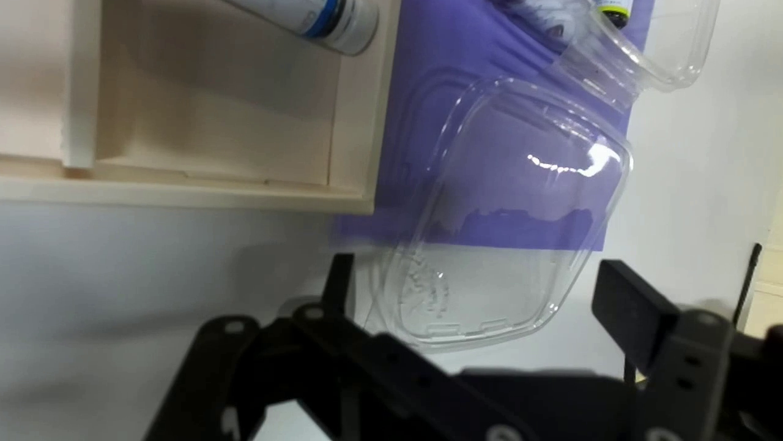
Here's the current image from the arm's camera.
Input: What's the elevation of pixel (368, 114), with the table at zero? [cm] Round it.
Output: 2 centimeters
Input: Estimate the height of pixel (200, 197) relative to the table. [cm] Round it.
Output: 3 centimeters
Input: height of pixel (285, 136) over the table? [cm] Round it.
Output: 0 centimeters
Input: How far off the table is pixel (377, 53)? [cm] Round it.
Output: 2 centimeters
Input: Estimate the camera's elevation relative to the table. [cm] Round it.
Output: 16 centimeters
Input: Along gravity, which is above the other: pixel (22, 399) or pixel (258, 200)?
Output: Pixel (258, 200)
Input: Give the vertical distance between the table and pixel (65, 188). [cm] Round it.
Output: 3 centimeters
